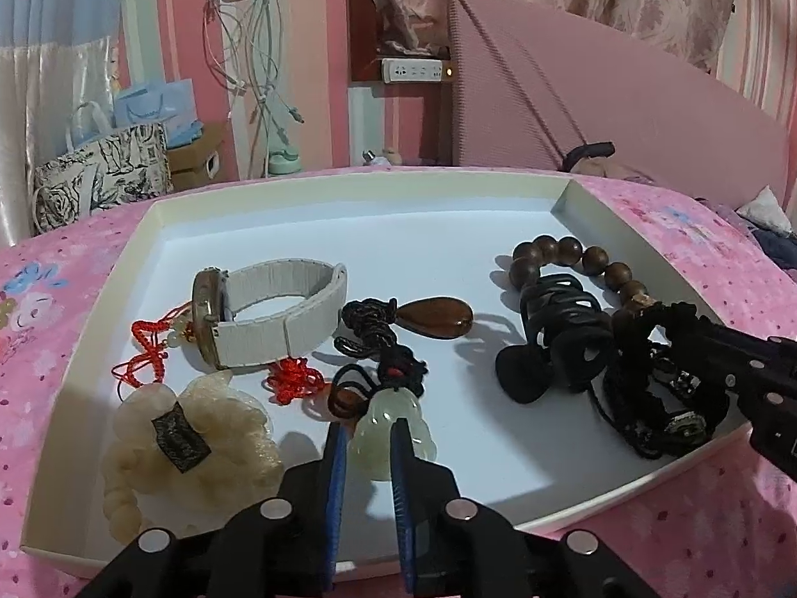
**If the photo were rotated a quarter turn clockwise, would the white watch end up nearer the top or bottom?**
top

**Held at the same distance in front of a wrist camera, which would block more of the view, the red charm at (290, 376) or the white watch?**
the white watch

**If both were moved onto an empty tray, which would take up more of its surface, the white watch or the red charm?**
the white watch

**To get the white watch more centred, should the arm rotate the camera a bit left?**
yes

